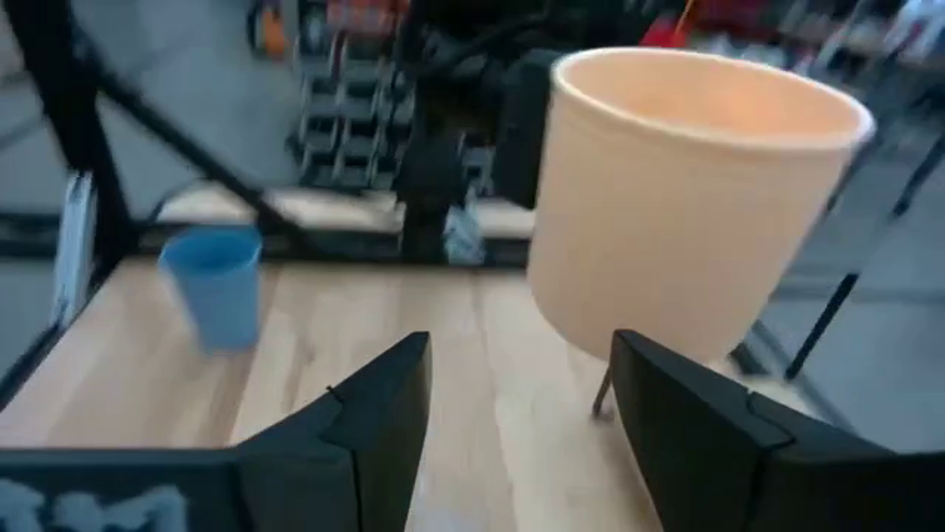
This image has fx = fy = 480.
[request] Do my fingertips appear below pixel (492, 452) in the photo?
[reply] No.
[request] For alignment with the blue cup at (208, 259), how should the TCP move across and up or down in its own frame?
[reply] Left: 26.6 centimeters, down: 9.6 centimeters.
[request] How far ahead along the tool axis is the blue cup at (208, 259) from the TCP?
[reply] ~33.2 centimeters.
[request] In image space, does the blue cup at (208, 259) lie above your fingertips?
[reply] Yes.
